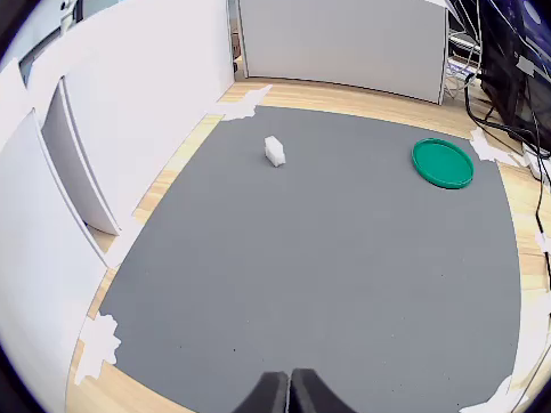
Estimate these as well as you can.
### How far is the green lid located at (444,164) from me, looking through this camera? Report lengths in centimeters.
32.9 centimeters

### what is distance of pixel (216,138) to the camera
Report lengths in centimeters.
40.5 centimeters

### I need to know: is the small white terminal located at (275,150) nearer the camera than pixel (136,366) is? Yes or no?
no

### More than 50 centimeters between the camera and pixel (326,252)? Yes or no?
no

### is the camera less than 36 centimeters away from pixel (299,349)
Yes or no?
yes

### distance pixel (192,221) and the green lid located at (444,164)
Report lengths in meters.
0.287 meters

